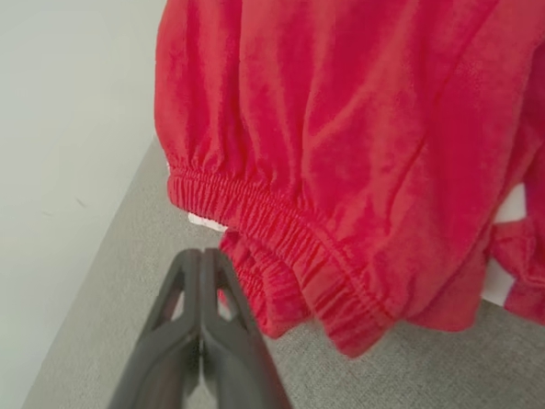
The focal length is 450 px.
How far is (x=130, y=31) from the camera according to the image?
511mm

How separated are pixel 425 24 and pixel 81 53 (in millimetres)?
470

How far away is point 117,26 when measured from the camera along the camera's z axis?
50.3 cm

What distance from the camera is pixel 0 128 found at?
19.62 inches

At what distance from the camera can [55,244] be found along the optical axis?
59.2 cm

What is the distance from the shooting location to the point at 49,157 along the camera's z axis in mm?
537

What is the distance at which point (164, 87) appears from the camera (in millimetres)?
177

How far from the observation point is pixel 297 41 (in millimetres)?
146

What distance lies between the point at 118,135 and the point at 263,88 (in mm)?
451

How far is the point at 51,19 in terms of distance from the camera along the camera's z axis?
0.47m

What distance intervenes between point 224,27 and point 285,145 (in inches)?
2.02

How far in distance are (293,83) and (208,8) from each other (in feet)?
0.17

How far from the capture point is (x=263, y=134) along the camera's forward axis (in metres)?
0.16

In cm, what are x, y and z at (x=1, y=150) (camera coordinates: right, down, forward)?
(-33.0, -6.7, 51.0)

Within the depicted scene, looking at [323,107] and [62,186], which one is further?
[62,186]

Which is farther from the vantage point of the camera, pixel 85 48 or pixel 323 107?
pixel 85 48

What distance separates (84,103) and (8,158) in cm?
11.6

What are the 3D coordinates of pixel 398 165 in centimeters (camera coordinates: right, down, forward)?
(3.6, -1.1, 13.5)

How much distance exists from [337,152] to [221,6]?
74 mm

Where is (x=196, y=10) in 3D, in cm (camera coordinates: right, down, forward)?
(-3.0, -7.6, 17.4)
